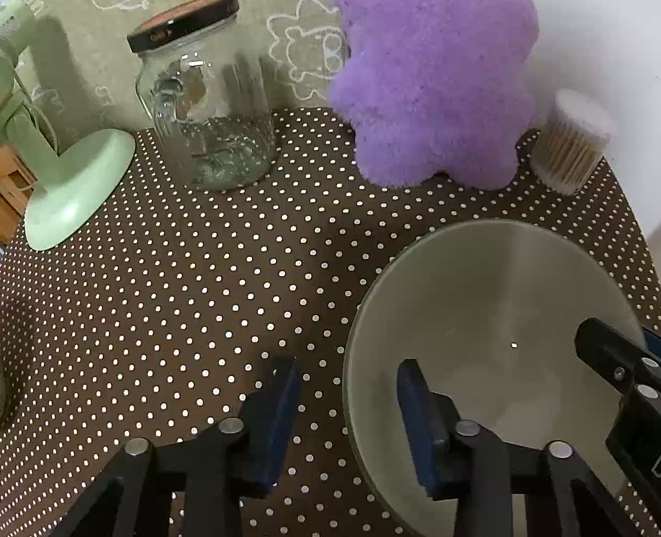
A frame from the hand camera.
In the actual world, the surface at 568,307 is how far from the surface at 201,347? [centimetres] A rough figure will do.
Answer: 19 cm
Locate a large grey ceramic bowl with one point. If something is missing from the image, reply NOT_FOUND.
Answer: 490,336
